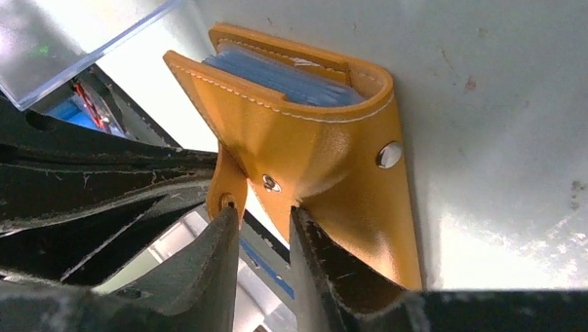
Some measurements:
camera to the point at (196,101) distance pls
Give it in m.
Approximately 0.127 meters.
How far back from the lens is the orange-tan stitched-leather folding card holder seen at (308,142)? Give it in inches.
Close to 3.9 inches.
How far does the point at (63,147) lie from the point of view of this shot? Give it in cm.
The point at (63,147) sits about 12.8 centimeters away.
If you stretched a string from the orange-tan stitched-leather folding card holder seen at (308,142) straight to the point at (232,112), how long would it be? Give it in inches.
About 1.1 inches, straight-line.
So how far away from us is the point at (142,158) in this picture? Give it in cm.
Close to 14.7 centimeters.
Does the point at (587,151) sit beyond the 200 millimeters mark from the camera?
No.
